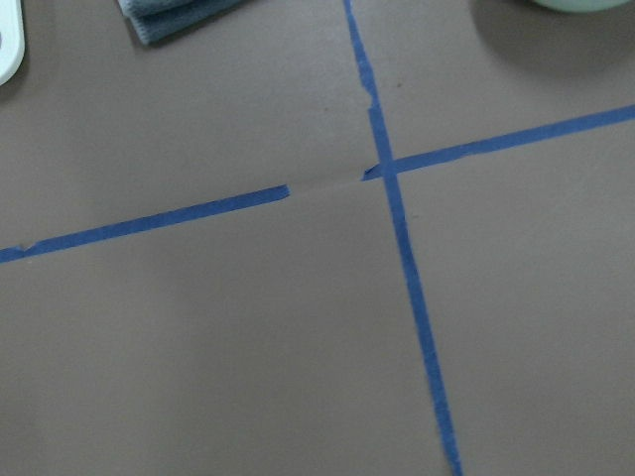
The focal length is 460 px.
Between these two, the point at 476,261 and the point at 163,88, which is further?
the point at 163,88

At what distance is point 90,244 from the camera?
328 mm

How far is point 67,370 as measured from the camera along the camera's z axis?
320 mm

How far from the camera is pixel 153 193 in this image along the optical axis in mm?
330

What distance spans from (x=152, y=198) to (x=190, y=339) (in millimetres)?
104

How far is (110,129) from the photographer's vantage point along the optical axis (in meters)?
0.336

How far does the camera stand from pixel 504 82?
1.078 ft

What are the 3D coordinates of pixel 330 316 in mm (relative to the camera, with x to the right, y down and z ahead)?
(8, 56, 317)

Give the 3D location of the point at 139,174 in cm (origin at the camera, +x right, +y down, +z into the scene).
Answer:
(-12.9, -4.5, 33.1)

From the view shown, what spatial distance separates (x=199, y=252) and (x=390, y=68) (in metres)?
0.190

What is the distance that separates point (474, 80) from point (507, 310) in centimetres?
16.4

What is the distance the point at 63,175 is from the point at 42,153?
0.024m

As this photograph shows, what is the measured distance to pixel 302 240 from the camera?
323 millimetres

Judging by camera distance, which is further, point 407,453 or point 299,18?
point 299,18

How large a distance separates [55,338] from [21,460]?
8.6cm

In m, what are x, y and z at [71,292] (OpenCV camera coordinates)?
(-0.175, 0.039, 0.325)

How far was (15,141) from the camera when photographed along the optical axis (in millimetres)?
337

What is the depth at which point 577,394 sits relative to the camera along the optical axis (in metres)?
0.306

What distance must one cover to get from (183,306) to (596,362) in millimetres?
284

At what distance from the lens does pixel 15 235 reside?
330 millimetres
